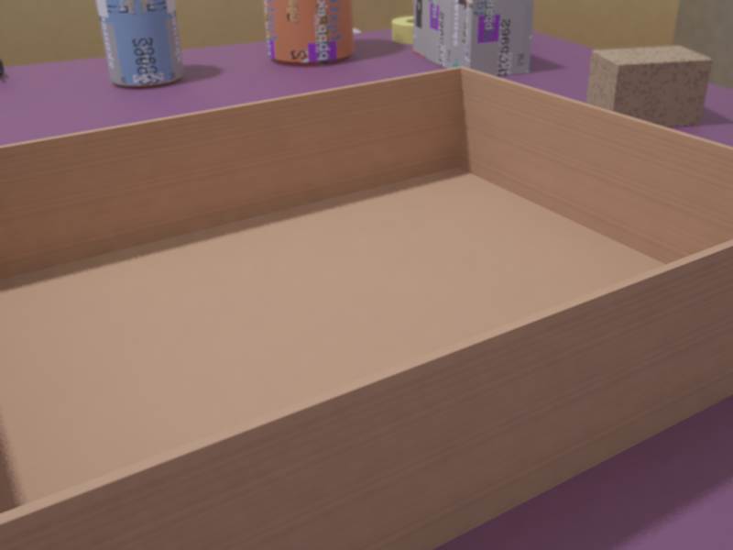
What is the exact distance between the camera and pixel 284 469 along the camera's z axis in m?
0.171

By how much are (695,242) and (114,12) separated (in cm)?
52.0

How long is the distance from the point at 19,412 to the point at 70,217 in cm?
12.3

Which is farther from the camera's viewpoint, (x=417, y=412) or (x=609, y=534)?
(x=609, y=534)

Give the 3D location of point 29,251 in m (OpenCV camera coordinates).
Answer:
(-0.159, -0.011, 0.359)

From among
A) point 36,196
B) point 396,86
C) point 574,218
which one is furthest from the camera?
point 396,86

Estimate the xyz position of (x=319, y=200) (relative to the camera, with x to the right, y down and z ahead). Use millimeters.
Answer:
(-27, -42, 432)

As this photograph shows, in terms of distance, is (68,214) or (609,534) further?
(68,214)

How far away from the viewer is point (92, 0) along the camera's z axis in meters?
3.691

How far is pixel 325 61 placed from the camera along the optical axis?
742mm

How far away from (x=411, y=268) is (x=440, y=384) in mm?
173

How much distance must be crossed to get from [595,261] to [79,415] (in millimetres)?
235

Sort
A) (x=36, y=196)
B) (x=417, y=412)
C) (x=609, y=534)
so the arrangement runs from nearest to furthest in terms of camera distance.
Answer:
(x=417, y=412)
(x=609, y=534)
(x=36, y=196)

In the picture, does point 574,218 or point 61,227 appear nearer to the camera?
point 61,227

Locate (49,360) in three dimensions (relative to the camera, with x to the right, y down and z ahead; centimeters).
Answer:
(-12.3, 3.3, 29.6)

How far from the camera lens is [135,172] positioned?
0.370 m

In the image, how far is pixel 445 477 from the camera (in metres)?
0.203

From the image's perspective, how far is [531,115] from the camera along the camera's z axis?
1.331 feet

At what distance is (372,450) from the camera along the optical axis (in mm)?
184

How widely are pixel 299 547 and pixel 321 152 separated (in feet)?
0.892

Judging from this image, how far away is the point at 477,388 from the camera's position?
0.641 ft

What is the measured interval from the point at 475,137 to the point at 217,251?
0.566 feet

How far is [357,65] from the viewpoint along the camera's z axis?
0.744 meters
